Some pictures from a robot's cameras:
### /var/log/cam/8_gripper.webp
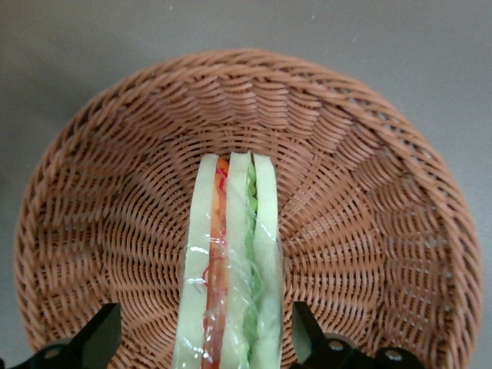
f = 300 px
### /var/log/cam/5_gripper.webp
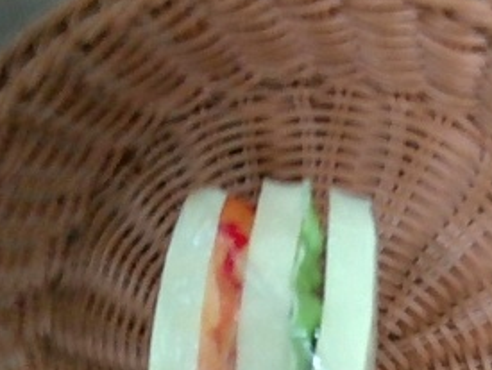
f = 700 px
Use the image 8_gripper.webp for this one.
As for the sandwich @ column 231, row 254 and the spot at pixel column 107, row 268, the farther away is the spot at pixel column 107, row 268.
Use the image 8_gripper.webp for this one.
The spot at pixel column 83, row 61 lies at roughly 0.232 m from the camera.
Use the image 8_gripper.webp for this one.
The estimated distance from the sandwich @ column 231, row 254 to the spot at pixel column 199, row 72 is 0.101 m.
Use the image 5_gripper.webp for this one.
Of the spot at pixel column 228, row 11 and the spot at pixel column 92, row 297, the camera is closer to the spot at pixel column 228, row 11.
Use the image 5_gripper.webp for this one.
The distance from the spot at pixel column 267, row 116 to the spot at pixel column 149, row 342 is 0.093 m.
